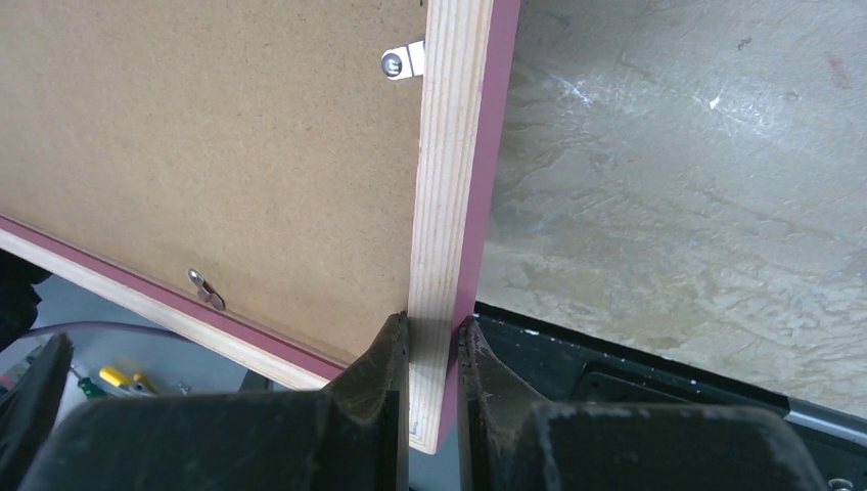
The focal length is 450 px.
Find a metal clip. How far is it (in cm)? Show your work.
Location: (209, 296)
Edges: (188, 273), (221, 310)
Size in the image = √((221 − 188)² + (310 − 273)²) = 50 px
Actual size ≈ 2.3 cm
Depth = focal length × actual size / size in the image = 450 × 2.3 / 50 = 20.7 cm
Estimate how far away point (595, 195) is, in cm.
23.4
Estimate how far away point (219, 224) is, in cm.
17.5
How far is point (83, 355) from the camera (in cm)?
73.4
